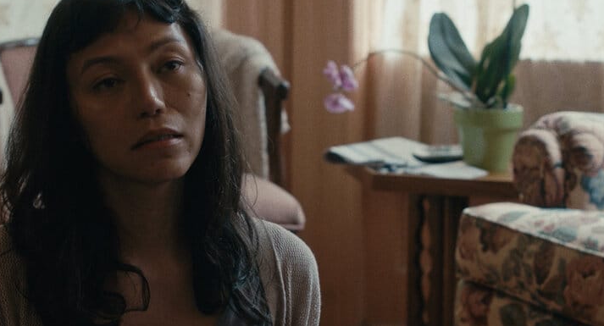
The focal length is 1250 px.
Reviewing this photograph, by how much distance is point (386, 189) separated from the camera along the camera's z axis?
315 cm

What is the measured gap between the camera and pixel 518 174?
9.33 feet

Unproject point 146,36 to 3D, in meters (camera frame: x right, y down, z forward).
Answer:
(-0.16, -0.13, 1.28)

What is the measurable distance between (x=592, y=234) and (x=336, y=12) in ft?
5.02

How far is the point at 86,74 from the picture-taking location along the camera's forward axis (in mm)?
1271

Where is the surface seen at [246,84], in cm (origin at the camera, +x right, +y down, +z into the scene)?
(-15, -21, 338)

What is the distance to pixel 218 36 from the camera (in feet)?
11.6

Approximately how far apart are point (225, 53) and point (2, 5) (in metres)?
0.68

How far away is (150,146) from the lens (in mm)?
1247

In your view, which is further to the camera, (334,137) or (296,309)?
(334,137)

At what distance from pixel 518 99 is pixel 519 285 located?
1257mm

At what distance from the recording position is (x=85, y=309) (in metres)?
1.20

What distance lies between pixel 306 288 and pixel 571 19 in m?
2.49

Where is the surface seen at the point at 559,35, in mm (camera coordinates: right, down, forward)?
(745, -370, 3643)

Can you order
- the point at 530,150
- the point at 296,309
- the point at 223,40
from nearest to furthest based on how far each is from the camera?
the point at 296,309, the point at 530,150, the point at 223,40

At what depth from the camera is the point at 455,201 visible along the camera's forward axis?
10.7 feet

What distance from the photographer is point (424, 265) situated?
3.42 m

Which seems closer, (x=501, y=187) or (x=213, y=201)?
(x=213, y=201)

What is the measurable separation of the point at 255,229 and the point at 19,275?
0.26m

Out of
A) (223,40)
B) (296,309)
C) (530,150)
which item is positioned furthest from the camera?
(223,40)

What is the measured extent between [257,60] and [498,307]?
3.63 feet

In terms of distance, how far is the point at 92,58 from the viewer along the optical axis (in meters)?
1.26

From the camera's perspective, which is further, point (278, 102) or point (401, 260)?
point (401, 260)
